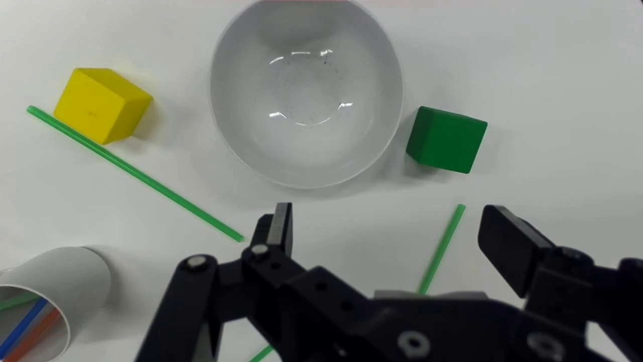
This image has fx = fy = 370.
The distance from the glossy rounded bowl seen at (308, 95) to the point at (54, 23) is 24 centimeters.
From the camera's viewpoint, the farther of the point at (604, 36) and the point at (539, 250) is the point at (604, 36).
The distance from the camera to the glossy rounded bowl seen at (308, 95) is 35 centimeters.
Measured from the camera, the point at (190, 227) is 40 centimeters away.
